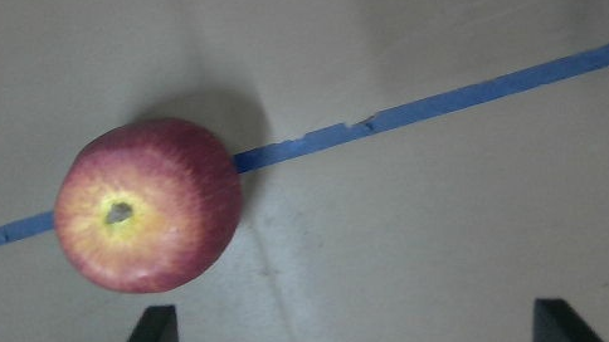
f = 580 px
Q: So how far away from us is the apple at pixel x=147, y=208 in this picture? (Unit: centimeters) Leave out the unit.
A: 23.2
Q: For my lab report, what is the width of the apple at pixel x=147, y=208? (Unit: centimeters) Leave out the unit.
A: 7.7
